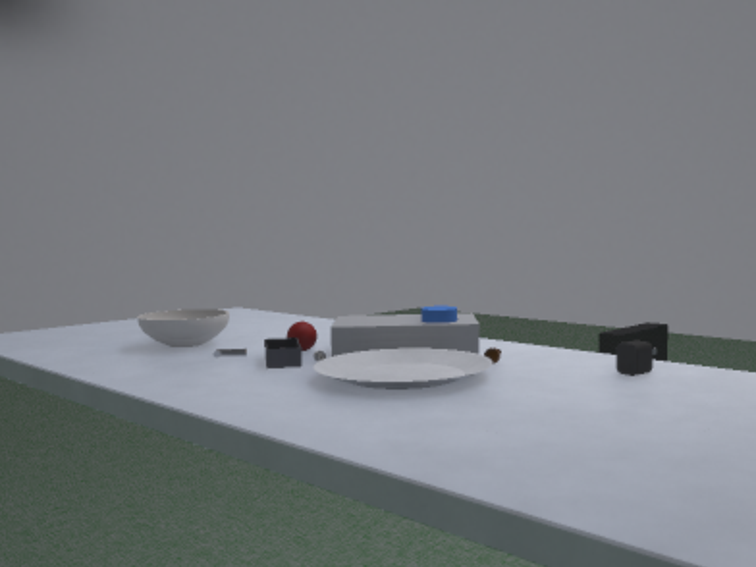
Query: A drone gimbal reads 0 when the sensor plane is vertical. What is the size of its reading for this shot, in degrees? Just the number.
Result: 5
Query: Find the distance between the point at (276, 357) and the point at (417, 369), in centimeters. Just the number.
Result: 17.0
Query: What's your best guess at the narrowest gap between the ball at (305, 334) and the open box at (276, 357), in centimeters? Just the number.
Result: 1.1
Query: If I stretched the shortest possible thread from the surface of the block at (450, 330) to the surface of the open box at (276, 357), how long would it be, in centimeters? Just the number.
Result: 3.7
